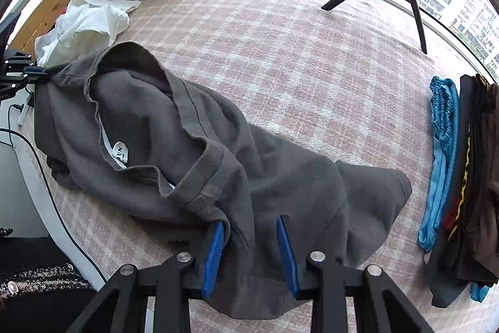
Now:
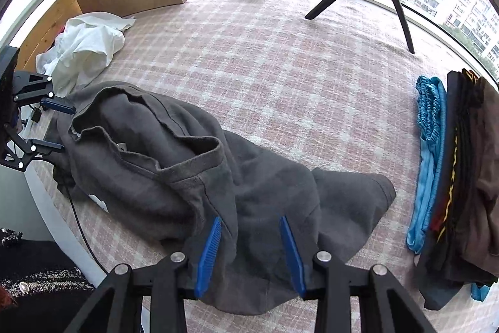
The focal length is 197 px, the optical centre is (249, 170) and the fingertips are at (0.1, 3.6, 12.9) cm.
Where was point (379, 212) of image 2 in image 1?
[398, 209]
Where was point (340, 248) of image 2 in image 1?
[366, 245]
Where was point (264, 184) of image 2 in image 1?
[285, 178]
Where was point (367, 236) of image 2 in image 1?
[387, 233]
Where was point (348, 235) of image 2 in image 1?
[372, 232]
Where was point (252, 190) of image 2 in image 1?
[272, 184]
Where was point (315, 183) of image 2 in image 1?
[340, 177]
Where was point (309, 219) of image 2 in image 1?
[337, 215]
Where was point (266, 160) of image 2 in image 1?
[286, 152]
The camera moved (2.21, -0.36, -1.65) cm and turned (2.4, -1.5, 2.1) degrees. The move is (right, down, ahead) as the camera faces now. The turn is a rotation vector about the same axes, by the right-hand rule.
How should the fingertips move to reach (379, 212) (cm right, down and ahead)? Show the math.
Match in image 1: (398, 209)
Lens distortion: too large to triangulate
Estimated depth: about 16.1 cm
Right of the camera: about 12.8 cm
Down from the camera: about 4.2 cm
From the fingertips = (right, down, depth) - fingertips = (12.8, 4.2, 16.1) - (0.1, 3.6, 12.9) = (12.7, 0.6, 3.2) cm
Between the fingers? no
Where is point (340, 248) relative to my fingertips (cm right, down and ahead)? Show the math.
Match in image 1: (366, 245)
Lens distortion: too large to triangulate
Estimated depth: about 15.5 cm
Right of the camera: about 8.3 cm
Down from the camera: about 7.1 cm
From the fingertips = (right, down, depth) - fingertips = (8.3, 7.1, 15.5) - (0.1, 3.6, 12.9) = (8.2, 3.5, 2.6) cm
Between the fingers? no
